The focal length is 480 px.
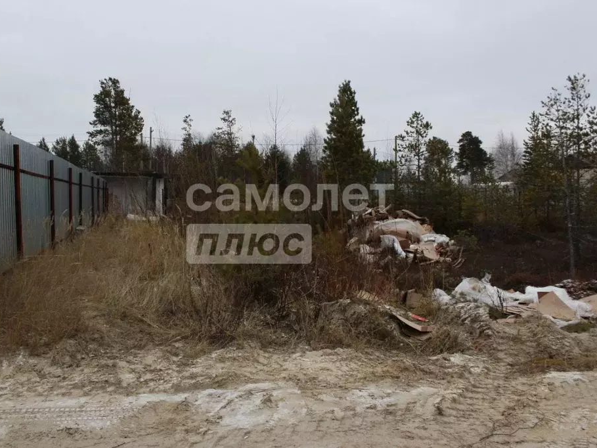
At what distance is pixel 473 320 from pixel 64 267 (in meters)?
4.97

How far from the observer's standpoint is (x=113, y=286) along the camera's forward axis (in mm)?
5720

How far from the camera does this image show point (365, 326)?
16.3 feet

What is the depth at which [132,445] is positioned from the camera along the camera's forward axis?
2.89 metres

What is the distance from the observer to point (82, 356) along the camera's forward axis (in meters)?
4.17

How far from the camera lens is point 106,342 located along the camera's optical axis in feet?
14.7

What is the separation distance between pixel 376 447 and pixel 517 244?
13993 mm

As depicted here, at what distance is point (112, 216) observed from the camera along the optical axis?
478 inches

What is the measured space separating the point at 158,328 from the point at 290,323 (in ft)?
4.45

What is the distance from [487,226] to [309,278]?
1307cm

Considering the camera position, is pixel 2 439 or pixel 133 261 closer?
pixel 2 439

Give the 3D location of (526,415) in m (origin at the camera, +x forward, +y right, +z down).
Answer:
(3.41, 1.58, 1.33)

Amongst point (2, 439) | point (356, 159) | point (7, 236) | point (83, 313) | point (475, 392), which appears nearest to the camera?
point (2, 439)

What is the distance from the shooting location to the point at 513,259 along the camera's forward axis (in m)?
12.6

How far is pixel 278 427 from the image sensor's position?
10.3ft

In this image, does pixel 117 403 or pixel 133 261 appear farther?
pixel 133 261

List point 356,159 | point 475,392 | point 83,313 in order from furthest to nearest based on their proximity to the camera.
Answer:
point 356,159 > point 83,313 > point 475,392

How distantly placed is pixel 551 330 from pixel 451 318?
39.6 inches

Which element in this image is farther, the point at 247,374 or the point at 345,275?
the point at 345,275

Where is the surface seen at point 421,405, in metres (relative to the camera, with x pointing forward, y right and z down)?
(3.50, 0.89, 1.30)

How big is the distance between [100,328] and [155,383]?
1.27 meters

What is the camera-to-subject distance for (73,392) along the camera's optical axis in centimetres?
358

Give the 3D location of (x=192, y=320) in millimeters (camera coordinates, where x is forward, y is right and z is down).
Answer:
(4970, -1100, 994)
